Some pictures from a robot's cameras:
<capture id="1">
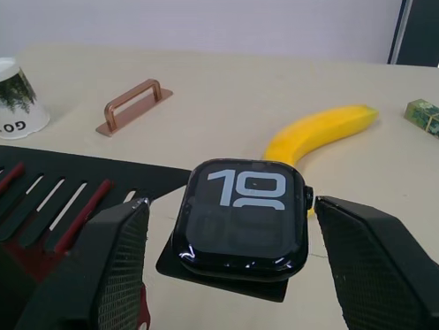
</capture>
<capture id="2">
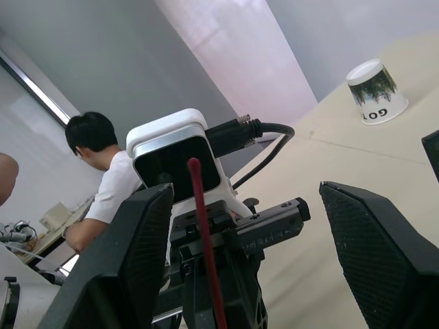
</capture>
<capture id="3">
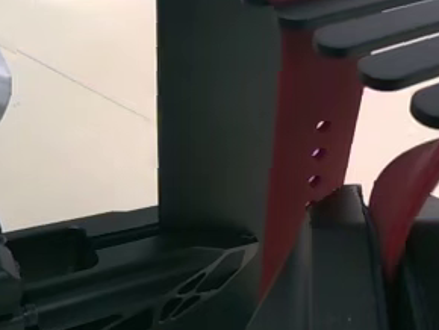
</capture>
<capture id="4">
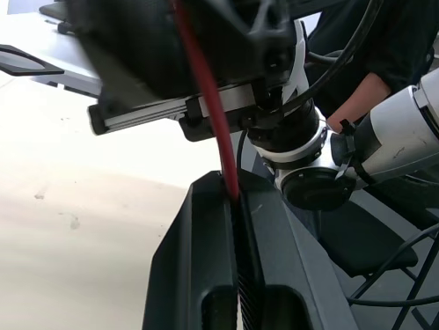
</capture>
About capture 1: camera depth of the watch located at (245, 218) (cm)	10
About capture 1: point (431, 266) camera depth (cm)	7
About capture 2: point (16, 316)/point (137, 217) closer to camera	point (137, 217)
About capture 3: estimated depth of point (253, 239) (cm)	15
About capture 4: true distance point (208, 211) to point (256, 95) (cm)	7
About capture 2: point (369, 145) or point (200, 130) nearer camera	point (200, 130)
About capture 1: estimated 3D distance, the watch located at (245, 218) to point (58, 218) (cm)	7
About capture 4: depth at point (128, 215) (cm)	36
